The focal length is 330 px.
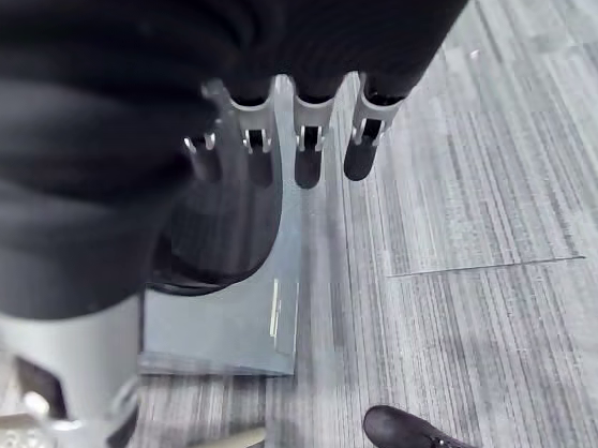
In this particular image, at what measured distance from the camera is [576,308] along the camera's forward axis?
1.593 ft

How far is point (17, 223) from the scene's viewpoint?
2.36 inches

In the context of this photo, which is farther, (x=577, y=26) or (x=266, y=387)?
(x=577, y=26)

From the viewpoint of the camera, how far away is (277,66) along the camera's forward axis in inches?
3.05

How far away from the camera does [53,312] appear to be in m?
0.071

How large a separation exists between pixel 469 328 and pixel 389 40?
0.552m

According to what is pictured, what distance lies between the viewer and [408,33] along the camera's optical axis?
7.5 centimetres

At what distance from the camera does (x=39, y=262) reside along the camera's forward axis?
0.064 meters

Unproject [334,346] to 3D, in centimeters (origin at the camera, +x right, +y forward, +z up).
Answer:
(6.4, 58.0, -21.9)

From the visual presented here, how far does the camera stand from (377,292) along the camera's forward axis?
1.959 ft

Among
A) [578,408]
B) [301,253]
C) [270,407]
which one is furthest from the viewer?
[301,253]

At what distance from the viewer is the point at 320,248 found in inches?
26.91

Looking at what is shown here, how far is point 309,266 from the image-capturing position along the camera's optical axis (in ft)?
2.203

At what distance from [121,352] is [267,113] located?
0.110 metres

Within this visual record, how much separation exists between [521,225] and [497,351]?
217 millimetres

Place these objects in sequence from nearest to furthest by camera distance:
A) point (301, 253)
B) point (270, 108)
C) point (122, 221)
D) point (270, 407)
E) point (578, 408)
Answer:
1. point (122, 221)
2. point (270, 108)
3. point (578, 408)
4. point (270, 407)
5. point (301, 253)

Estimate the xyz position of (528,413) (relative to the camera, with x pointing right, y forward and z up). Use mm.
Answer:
(320, 445, -263)

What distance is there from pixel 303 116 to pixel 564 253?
0.567 metres

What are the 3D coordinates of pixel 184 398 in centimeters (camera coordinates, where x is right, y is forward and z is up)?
(-22.1, 62.6, -33.8)

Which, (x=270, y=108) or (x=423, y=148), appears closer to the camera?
(x=270, y=108)

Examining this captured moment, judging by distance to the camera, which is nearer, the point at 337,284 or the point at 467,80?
the point at 337,284

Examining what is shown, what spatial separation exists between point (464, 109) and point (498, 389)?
1.796 ft

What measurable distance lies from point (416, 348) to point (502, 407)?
0.137 metres
